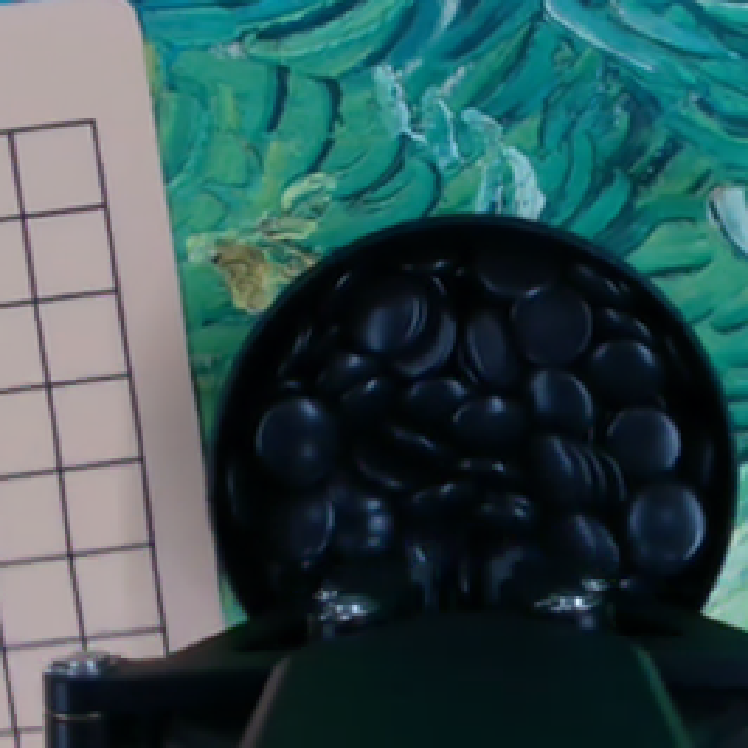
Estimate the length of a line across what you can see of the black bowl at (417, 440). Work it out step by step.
Actual size ≈ 12.6 cm
Opposite edges: (219, 417), (725, 411)
Size in pixels = sqrt((725 - 219)^2 + (417 - 411)^2) = 506 px
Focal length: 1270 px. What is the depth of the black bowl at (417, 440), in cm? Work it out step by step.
Distance = focal length * actual size / size in pixels = 1270 * 12.6 / 506 = 31.6 cm
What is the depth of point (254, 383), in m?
0.31
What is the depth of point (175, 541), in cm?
35.8
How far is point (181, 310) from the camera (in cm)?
35.6
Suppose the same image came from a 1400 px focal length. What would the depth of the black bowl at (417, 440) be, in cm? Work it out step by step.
Distance = focal length * actual size / size in pixels = 1400 * 12.6 / 506 = 34.9 cm
